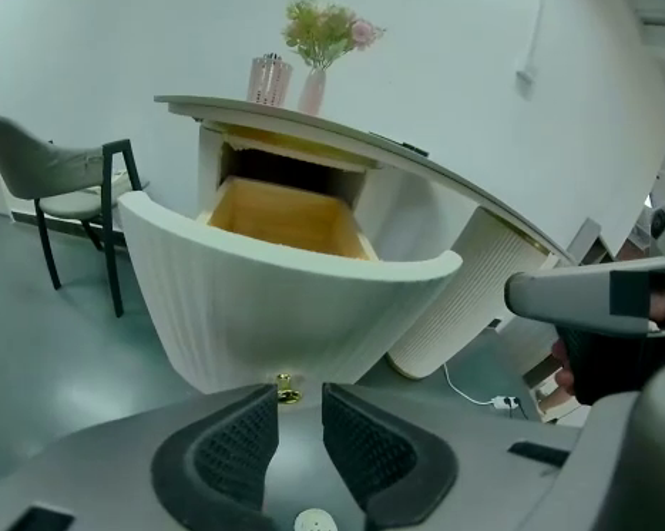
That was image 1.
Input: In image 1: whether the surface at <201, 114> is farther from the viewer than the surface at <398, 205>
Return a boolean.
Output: False
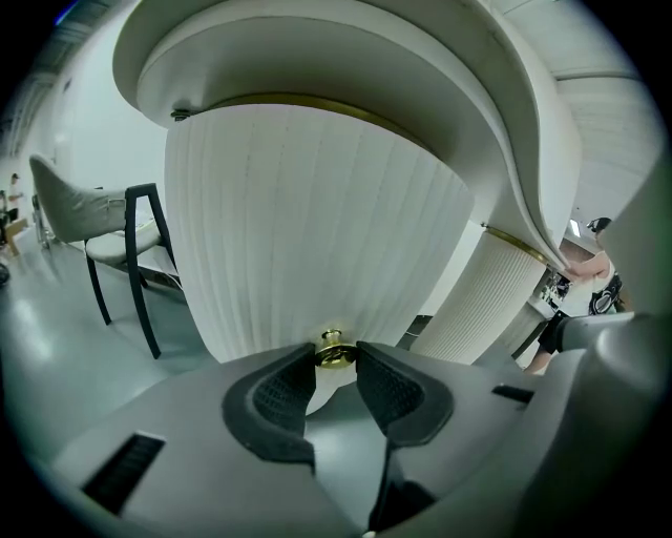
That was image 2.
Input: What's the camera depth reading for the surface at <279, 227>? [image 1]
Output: 17.1 inches.
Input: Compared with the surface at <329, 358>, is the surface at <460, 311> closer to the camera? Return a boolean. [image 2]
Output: False
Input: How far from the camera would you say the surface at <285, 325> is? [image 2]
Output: 4.1 inches.
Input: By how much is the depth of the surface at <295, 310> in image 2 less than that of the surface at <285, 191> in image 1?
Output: 11.5 inches.
